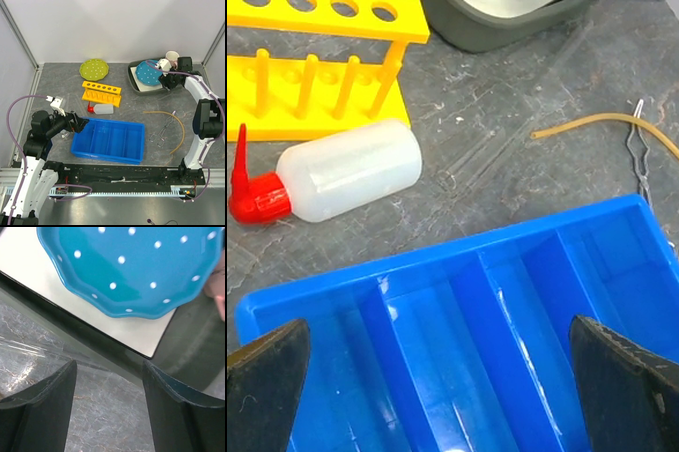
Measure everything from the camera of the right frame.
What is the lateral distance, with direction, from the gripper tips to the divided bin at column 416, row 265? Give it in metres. Around 0.016 metres left.
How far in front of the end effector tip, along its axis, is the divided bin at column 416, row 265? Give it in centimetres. Something like 11.1 centimetres.
